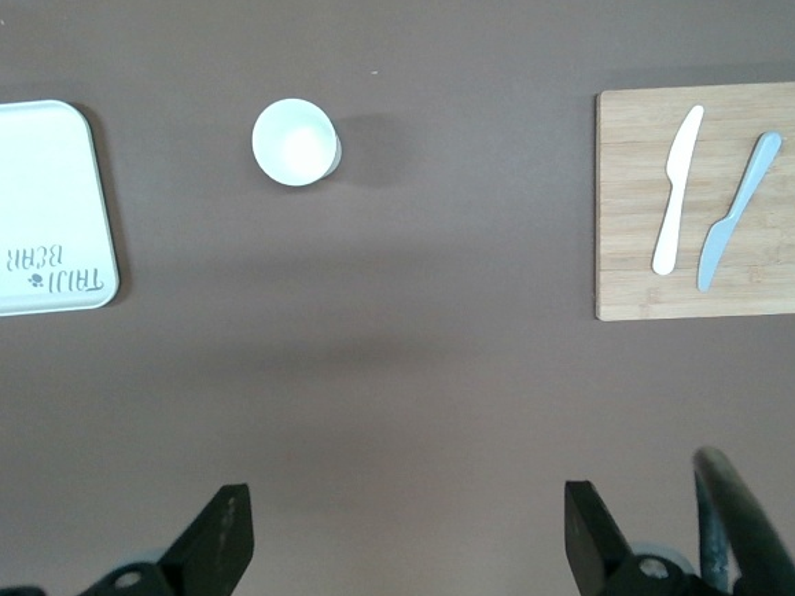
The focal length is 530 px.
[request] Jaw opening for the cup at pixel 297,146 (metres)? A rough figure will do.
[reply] about 0.08 m
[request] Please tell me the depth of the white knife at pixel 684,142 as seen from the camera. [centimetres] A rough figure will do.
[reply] about 53 cm
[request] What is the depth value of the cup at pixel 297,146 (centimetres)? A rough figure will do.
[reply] about 50 cm
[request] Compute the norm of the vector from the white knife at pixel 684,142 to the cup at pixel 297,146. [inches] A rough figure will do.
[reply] about 15 in
